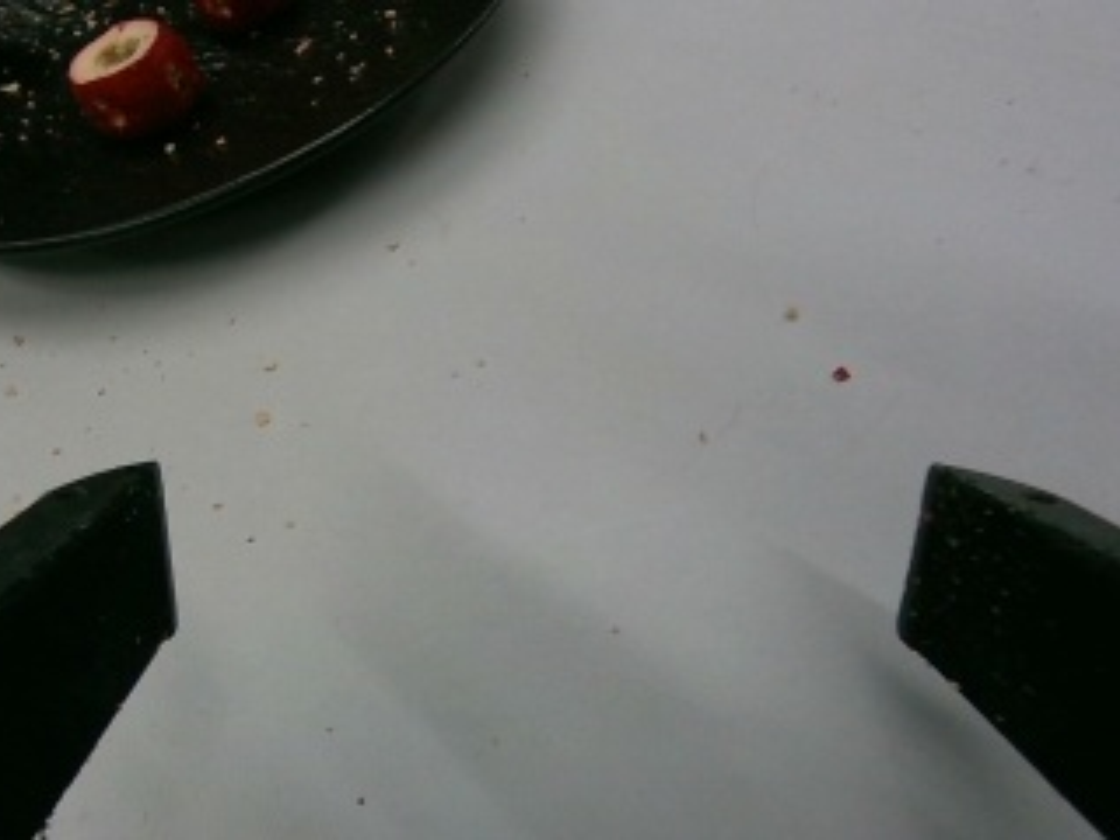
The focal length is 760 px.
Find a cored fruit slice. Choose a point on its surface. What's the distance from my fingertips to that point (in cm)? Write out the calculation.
Where the fingertips would meet: pixel (523, 477), depth ≈ 11.2 cm
Cored fruit slice: pixel (138, 78), depth ≈ 18.7 cm
Ahead = object depth − fingertip depth = 18.7 − 11.2 = 7.5 cm
Right of the fingertips ≈ -8.9 cm
Down from the fingertips ≈ -9.3 cm
Total distance = √(ahead² + right² + down²) = √(7.5² + (-8.9)² + (-9.3)²) = 14.9 cm
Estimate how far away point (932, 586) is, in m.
0.082
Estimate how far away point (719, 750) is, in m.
0.104
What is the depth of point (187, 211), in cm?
15.9
